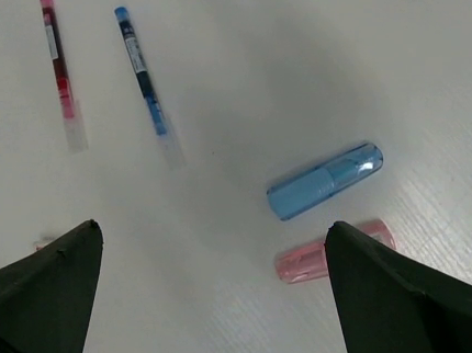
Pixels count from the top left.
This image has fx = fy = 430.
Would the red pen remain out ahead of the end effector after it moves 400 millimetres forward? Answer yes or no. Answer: No.
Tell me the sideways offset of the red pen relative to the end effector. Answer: 128 millimetres to the left.
